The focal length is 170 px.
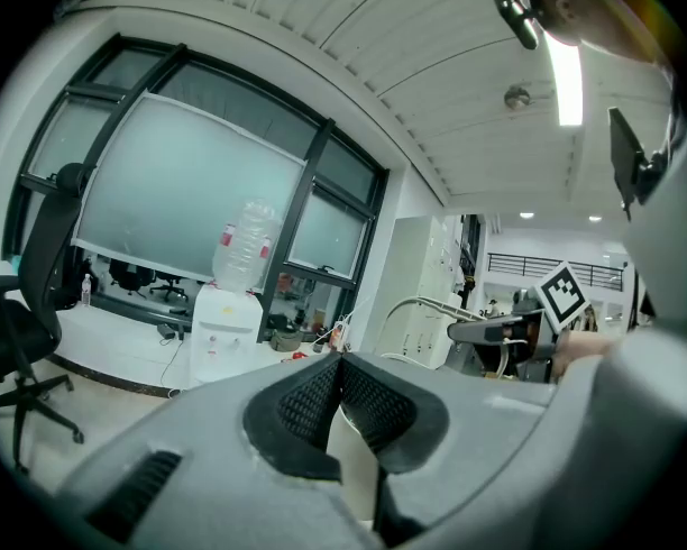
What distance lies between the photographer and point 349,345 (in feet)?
5.511

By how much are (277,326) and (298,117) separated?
2161 mm

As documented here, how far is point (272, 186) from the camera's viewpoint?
125.3 centimetres

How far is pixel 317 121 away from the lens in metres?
1.381

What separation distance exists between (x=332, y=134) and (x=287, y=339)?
2.100 m

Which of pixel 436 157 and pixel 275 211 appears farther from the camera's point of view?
pixel 436 157

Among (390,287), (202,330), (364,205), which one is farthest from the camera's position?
(364,205)

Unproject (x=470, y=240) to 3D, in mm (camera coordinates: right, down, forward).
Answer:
(4723, -1247, 5378)

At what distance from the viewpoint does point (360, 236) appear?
193.9 cm

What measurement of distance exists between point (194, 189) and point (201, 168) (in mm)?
164

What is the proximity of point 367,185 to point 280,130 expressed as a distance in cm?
119.2

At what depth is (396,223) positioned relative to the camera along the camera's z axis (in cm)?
172.2

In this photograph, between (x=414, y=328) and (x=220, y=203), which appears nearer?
(x=220, y=203)

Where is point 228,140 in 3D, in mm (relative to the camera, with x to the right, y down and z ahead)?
(-905, -1059, 958)

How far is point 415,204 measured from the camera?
199.3 centimetres

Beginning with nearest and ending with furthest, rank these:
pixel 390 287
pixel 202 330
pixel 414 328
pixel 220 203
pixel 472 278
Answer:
1. pixel 202 330
2. pixel 220 203
3. pixel 414 328
4. pixel 390 287
5. pixel 472 278

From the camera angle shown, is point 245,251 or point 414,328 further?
point 414,328

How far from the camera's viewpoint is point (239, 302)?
27.71 inches

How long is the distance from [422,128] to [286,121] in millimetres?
1499

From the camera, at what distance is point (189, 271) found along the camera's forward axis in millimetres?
972

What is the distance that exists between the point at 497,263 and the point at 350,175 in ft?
24.837

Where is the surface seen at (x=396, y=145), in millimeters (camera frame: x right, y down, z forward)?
(629, -1509, 1637)

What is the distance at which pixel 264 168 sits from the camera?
118.6 centimetres
